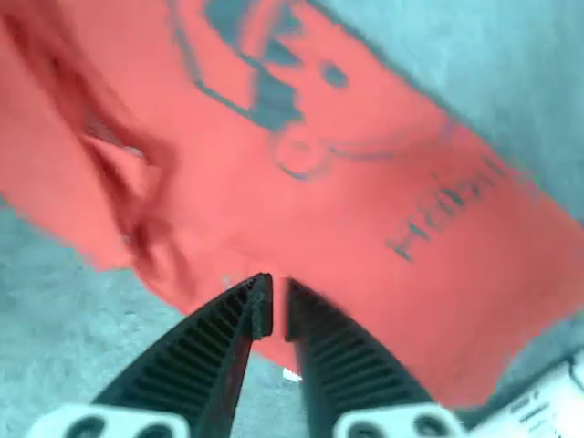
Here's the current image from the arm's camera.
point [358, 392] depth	8.4 centimetres.
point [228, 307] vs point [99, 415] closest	Point [99, 415].
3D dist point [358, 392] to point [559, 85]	17.3 centimetres.
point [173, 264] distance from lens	19.9 centimetres.
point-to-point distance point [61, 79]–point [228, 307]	13.9 centimetres.
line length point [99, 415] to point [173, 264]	13.0 centimetres.
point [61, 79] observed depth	18.6 centimetres.
